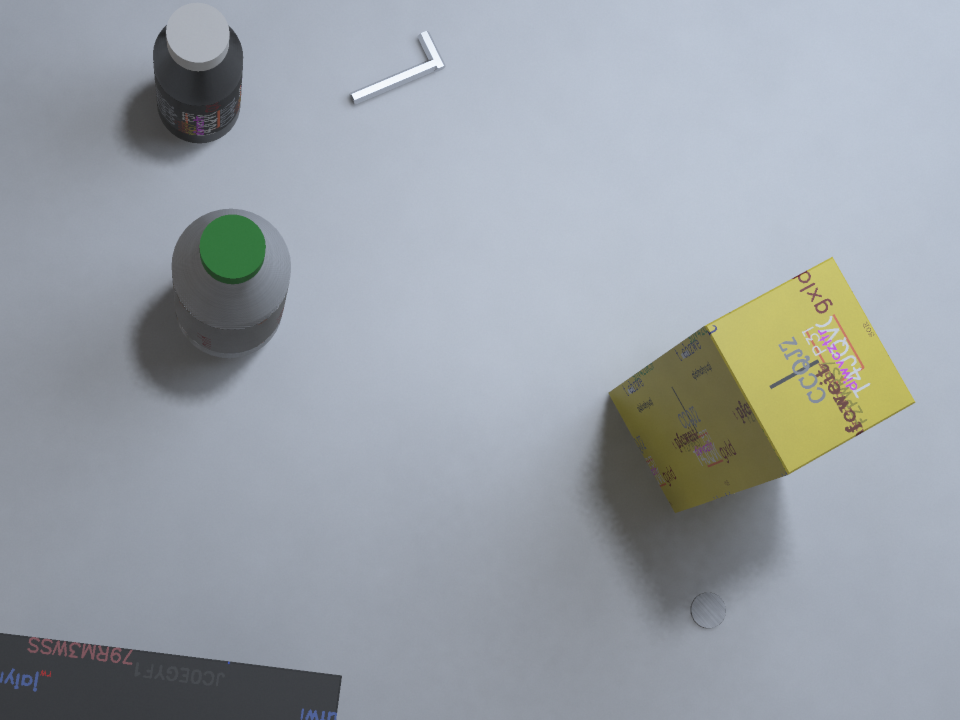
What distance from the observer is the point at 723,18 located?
3.404 ft

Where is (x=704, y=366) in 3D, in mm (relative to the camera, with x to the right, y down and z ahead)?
(101, 3, 824)

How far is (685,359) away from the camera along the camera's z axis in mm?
844

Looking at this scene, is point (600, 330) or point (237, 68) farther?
point (600, 330)

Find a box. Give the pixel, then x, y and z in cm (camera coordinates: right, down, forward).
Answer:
(761, 390), at (12.3, 1.3, 79.7)

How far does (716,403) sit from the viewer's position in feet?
2.74

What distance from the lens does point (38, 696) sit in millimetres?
729

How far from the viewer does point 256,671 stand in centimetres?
74.3

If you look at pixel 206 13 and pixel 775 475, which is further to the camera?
pixel 206 13

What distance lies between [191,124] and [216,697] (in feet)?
1.10

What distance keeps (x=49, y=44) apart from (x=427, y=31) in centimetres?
20.4

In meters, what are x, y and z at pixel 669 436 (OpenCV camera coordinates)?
(0.096, 0.039, 0.926)

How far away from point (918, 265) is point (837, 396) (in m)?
0.26

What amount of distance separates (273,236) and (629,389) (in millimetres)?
207

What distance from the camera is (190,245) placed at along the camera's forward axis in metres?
0.86

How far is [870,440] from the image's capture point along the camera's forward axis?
100.8 cm

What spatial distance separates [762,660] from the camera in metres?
0.98

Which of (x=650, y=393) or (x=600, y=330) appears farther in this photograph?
(x=600, y=330)
